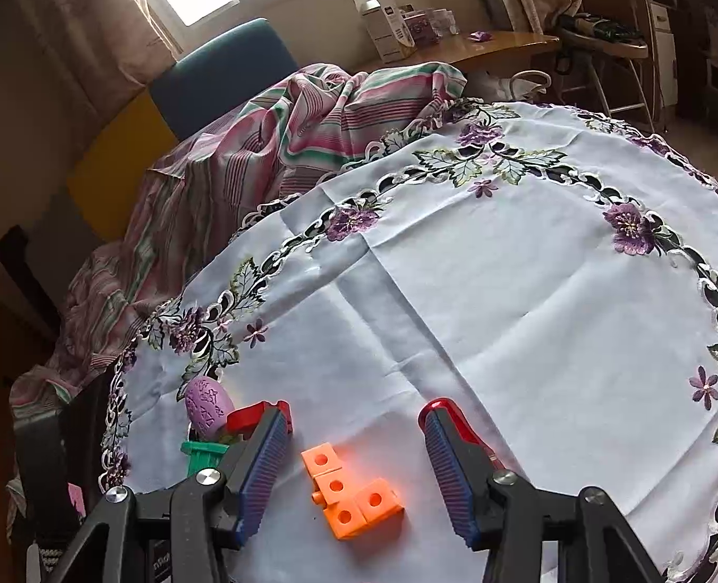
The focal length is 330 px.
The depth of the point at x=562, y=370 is 16.8 cm.
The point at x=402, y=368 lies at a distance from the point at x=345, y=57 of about 109.1 cm.
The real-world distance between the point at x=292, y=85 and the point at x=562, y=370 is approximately 61.0 cm.
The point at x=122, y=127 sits 65.2 cm from the camera.
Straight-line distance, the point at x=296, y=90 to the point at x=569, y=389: 60.2 cm.
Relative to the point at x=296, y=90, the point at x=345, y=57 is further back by 38.5 cm.
